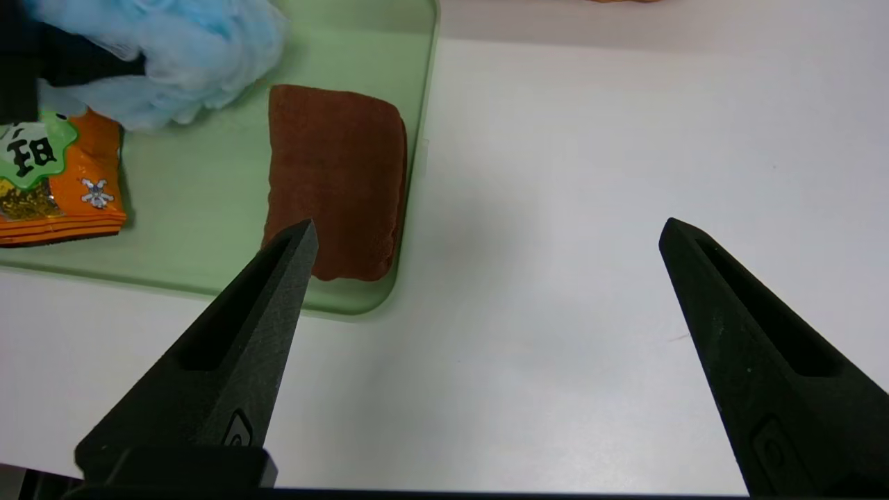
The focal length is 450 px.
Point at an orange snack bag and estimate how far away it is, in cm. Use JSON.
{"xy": [60, 151], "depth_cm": 31.6}
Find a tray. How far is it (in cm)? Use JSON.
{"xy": [362, 42], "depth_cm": 35.8}
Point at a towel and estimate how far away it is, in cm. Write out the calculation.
Location: (337, 176)
Edge pixels: (331, 279), (340, 91)
Size in pixels = √((340 − 331)² + (279 − 91)²) = 188 px
Actual size ≈ 12.0 cm
Distance from the camera = focal length × actual size ÷ size in pixels = 450 × 12.0 ÷ 188 = 28.7 cm
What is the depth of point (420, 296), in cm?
32.3
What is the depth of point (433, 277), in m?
0.32
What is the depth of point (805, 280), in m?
0.30
